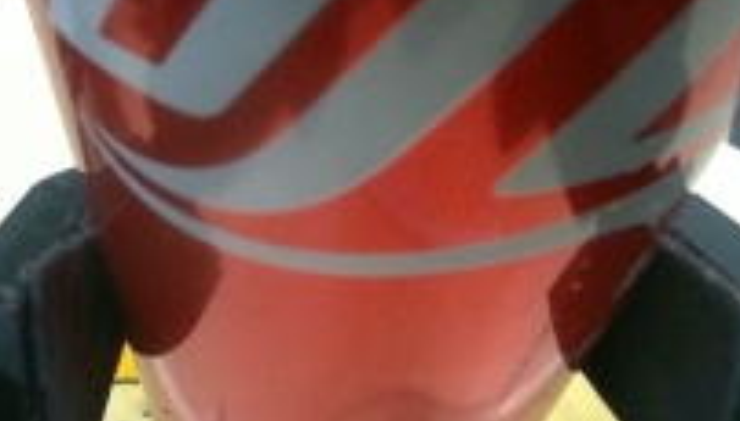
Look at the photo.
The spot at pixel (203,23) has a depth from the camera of 4 cm.
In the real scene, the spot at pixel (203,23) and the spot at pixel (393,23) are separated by 1 cm, point to point.
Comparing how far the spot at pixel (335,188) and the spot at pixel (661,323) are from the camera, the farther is the spot at pixel (661,323).
